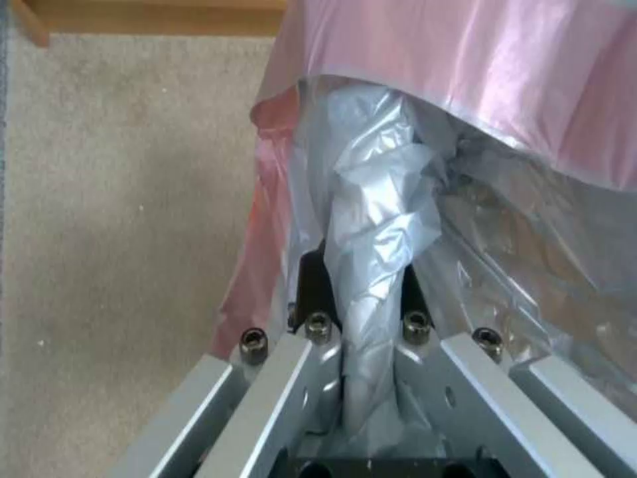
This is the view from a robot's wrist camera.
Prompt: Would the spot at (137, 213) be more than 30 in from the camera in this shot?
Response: Nope.

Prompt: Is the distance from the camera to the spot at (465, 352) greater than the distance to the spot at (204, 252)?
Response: Nope.

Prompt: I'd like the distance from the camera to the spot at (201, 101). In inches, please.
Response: 16.8 in.

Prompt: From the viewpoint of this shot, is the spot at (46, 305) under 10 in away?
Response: Nope.

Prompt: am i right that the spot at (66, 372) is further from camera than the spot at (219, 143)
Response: Nope.

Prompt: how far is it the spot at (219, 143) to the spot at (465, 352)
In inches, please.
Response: 15.6 in.

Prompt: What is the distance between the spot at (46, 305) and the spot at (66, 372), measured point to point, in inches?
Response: 2.3 in.

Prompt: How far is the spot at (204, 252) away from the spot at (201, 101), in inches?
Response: 5.9 in.

